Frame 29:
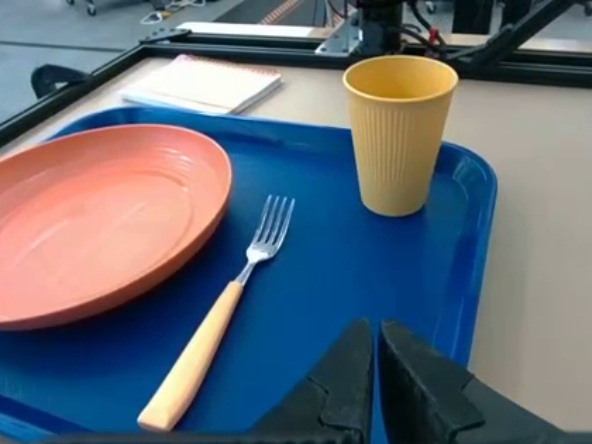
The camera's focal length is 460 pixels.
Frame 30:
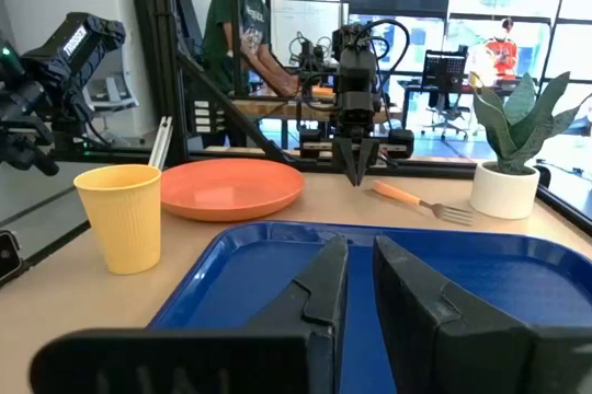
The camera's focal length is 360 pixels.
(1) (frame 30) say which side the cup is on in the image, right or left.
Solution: Left.
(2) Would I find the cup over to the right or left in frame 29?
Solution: Right.
